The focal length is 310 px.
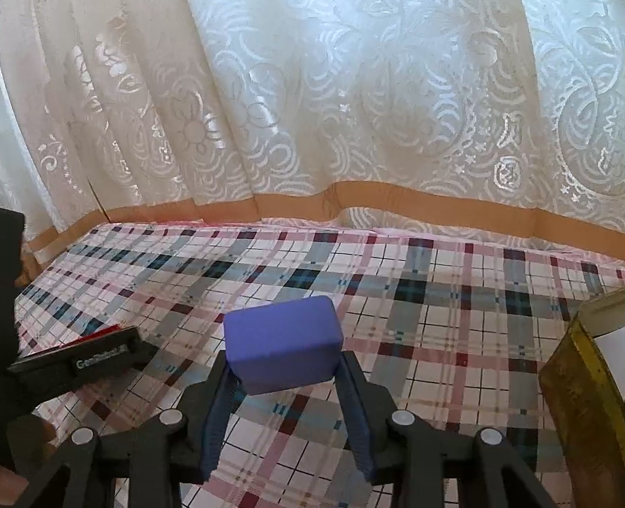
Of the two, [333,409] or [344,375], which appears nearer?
[344,375]

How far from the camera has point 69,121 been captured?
0.318 meters

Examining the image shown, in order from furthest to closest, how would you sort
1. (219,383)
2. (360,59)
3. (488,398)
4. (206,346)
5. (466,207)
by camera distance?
(466,207)
(360,59)
(206,346)
(488,398)
(219,383)

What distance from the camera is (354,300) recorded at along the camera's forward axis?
0.693ft

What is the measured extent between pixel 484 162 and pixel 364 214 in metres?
0.130

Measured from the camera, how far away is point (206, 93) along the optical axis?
0.249 meters

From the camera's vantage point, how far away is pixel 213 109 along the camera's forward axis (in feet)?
0.850

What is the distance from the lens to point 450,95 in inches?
7.56

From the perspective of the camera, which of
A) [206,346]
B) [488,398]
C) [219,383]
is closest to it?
[219,383]

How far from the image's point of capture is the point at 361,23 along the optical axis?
0.195 metres

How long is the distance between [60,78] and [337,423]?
1.737ft

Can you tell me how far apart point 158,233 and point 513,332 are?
393 mm

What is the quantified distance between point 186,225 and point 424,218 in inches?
10.69

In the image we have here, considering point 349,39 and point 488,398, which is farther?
point 349,39

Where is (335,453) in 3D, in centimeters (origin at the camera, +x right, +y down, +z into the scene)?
(1.3, 9.6, 12.5)

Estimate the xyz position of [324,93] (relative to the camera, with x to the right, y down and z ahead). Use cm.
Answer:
(1.3, -14.3, 24.5)

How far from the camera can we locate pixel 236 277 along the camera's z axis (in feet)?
0.839

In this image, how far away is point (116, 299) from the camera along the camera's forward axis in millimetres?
255

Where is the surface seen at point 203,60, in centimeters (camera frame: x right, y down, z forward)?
(-9.2, -17.8, 22.3)

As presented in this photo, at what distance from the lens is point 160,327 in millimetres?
216

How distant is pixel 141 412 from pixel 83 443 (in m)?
0.122

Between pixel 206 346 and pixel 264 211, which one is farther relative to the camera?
pixel 264 211

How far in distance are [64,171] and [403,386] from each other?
1.848ft
